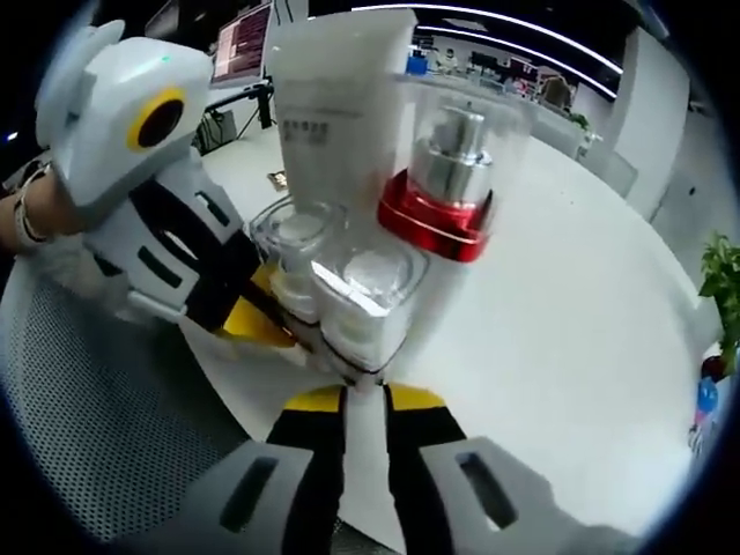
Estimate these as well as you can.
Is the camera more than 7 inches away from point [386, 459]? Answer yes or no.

No

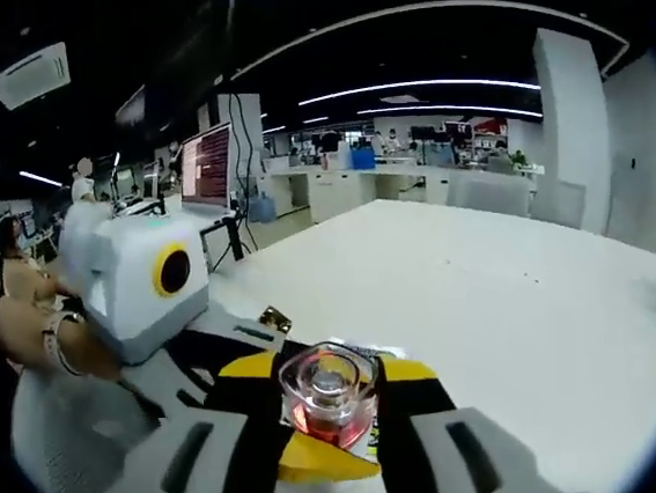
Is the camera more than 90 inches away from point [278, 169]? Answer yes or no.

Yes

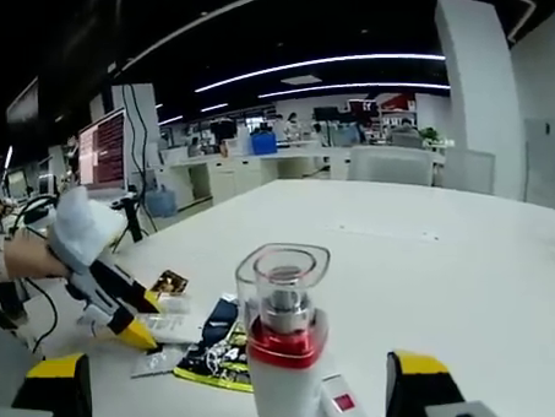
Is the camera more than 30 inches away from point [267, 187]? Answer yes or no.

Yes

